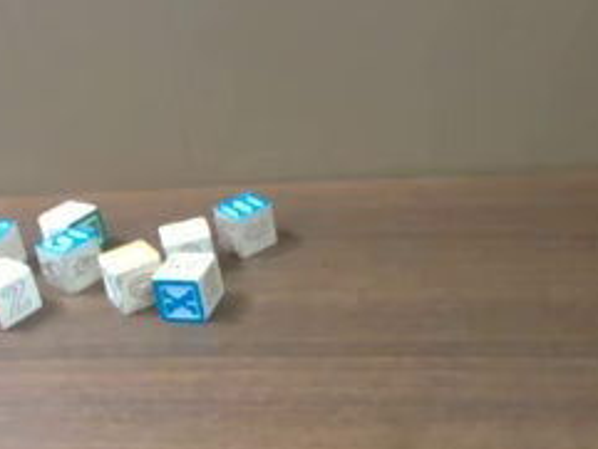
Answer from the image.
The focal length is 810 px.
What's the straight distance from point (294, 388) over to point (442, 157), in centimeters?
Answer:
27.3 centimetres or so.
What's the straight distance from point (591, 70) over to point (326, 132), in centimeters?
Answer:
20.5 centimetres or so.
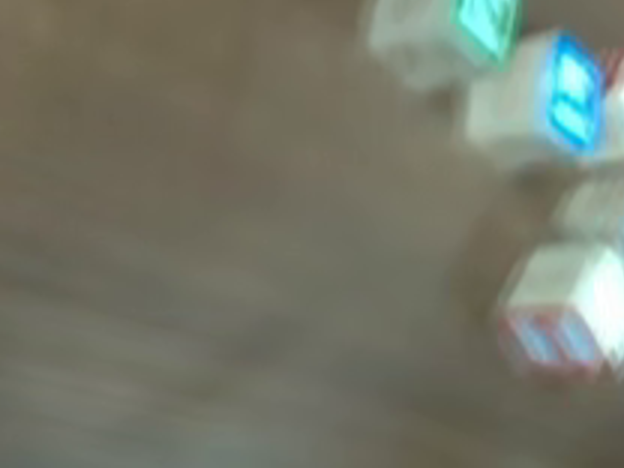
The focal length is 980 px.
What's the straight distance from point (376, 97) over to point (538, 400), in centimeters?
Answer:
12.2 centimetres or so.
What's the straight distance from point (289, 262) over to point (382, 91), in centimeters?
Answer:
6.9 centimetres or so.
